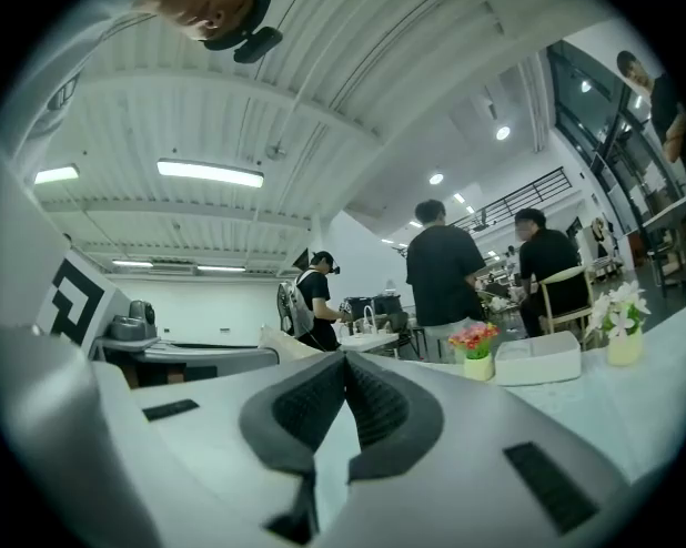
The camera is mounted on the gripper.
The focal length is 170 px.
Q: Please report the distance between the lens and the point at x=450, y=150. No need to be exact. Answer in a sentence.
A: It's about 429 centimetres away.
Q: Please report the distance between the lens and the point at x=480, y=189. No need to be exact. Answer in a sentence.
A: It's about 503 centimetres away.
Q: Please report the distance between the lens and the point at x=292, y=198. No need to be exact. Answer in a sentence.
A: It's about 238 centimetres away.
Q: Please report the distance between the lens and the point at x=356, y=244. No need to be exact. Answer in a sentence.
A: It's about 411 centimetres away.
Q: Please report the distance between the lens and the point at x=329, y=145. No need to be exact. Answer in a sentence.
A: It's about 162 centimetres away.
